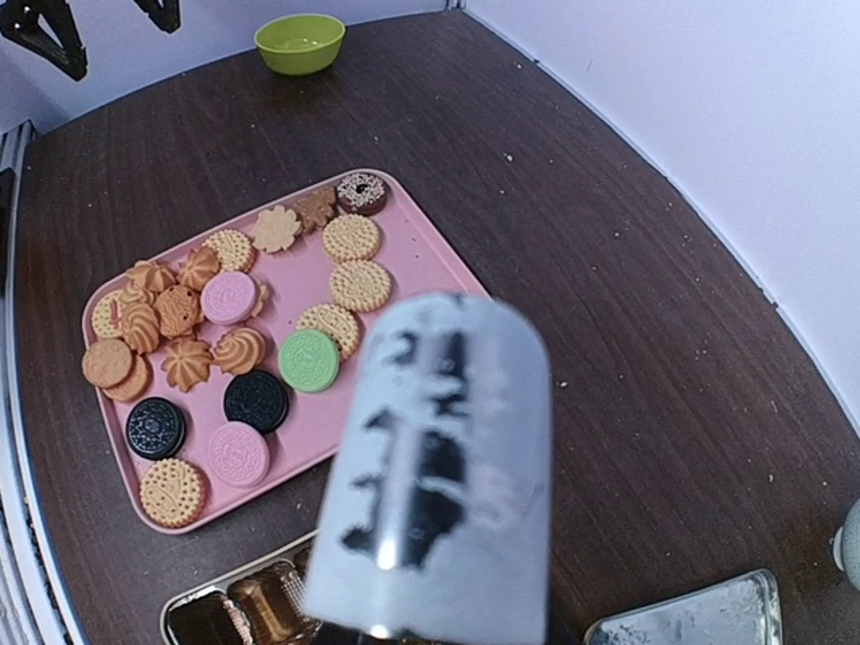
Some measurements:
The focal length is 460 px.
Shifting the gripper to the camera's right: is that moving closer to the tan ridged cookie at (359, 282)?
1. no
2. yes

1. no

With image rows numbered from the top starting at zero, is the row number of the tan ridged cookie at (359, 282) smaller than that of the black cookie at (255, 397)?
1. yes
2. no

1. yes

